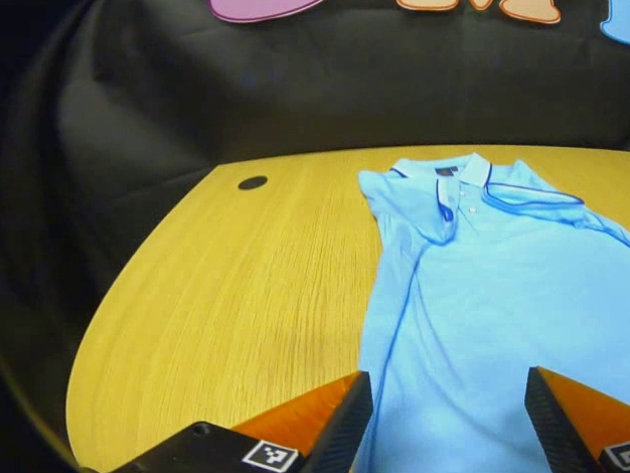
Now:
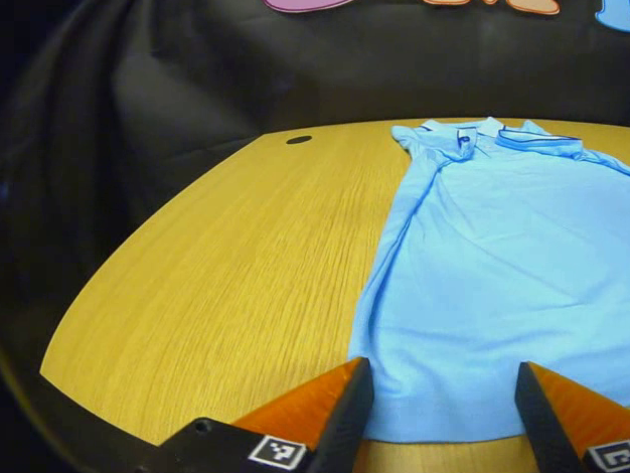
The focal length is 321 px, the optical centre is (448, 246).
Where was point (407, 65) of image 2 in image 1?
[378, 85]
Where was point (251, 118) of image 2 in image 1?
[202, 148]
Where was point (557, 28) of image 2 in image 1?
[555, 40]
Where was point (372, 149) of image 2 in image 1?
[336, 207]
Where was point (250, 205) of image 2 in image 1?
[200, 311]
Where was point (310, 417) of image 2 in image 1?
on the gripper
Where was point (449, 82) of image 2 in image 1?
[427, 104]
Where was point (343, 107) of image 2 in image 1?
[305, 134]
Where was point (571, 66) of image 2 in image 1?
[566, 85]
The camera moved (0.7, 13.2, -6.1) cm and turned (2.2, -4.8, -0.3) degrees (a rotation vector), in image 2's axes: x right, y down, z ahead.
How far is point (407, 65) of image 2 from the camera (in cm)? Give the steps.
Same point in image 1: (378, 85)
Lens distortion: too large to triangulate
Depth ≈ 60.8 cm
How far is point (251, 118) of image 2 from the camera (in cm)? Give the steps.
Same point in image 1: (202, 148)
Lens distortion: too large to triangulate
Depth ≈ 60.4 cm
